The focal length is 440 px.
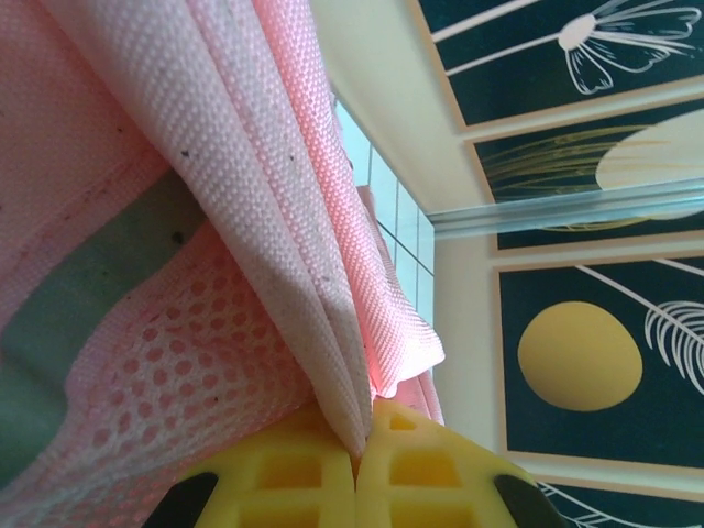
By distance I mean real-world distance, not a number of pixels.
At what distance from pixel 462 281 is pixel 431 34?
0.484 meters

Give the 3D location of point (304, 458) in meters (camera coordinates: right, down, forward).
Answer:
(-0.008, 0.031, 0.071)

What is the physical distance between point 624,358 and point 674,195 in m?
0.279

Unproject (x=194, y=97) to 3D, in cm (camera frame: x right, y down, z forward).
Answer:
(-2.2, -2.4, 6.1)

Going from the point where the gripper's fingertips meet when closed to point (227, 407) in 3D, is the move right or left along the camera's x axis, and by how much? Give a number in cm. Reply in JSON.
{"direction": "left", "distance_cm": 2.6}

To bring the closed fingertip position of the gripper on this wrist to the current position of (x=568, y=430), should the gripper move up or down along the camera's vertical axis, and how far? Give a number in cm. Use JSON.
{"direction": "down", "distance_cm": 22.5}

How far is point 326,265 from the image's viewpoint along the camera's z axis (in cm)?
7.5

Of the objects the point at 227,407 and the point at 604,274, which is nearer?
the point at 227,407

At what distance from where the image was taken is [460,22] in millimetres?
432

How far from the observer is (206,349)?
8.9cm

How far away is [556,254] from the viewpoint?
77.0 centimetres

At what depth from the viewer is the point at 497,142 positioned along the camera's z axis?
62.2 cm

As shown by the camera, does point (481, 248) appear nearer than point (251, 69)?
No

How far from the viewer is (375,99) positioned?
538 mm

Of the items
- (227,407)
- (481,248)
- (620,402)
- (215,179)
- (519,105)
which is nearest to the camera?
(215,179)

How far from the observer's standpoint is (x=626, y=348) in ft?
2.236

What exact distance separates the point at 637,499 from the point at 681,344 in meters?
0.237

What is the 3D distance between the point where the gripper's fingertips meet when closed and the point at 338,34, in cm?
44.5

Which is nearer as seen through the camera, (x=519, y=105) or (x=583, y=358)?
(x=519, y=105)

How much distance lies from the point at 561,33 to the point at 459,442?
49.5 cm

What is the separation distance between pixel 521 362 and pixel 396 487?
0.750 metres

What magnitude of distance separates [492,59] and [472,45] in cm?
3.3

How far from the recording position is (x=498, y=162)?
672 mm

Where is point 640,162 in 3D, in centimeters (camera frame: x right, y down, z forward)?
(43.9, -15.7, 65.1)

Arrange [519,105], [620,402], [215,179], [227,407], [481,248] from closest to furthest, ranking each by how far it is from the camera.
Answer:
[215,179] < [227,407] < [519,105] < [620,402] < [481,248]

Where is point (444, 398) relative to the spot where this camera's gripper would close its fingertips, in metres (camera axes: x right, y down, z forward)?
(0.168, 0.201, 0.679)

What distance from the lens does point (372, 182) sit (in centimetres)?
56.4
